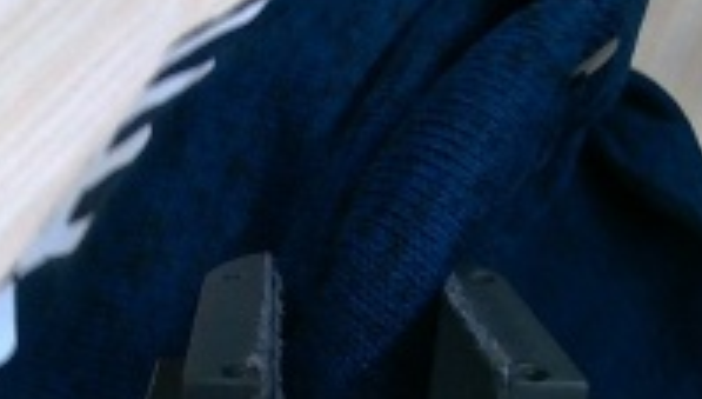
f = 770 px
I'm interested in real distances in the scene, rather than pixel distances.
point (449,294) ↔ point (121,319) distance: 6.7 centimeters
larger camera distance point (541,90) or point (661,65): point (661,65)
closer to camera (point (121,319) vs point (449,294)): point (449,294)
point (573,12) z distance from camera: 12.2 centimeters
farther object (point (185,12) | point (343,227)): point (185,12)
